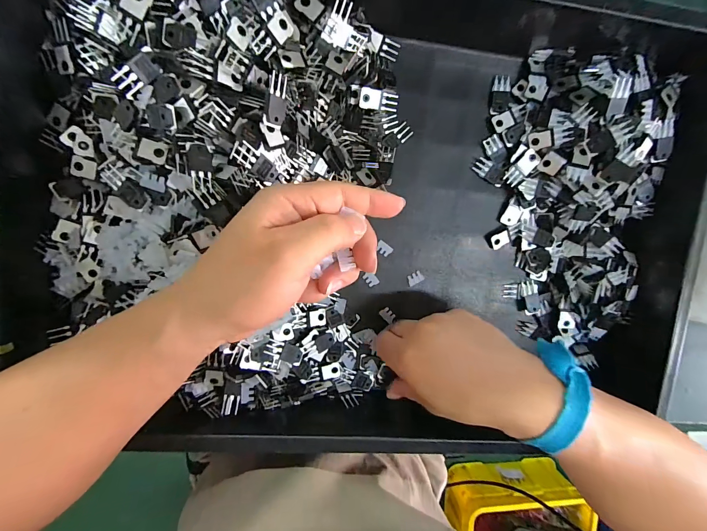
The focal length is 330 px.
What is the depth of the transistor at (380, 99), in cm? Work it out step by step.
Opposite edges: (359, 97), (397, 103)
Physical size ~ 3.4 cm
Apparent size = sqrt((397 - 359)**2 + (103 - 97)**2) = 38 px
Depth = focal length * physical size / apparent size = 330 * 3.4 / 38 = 29.5 cm
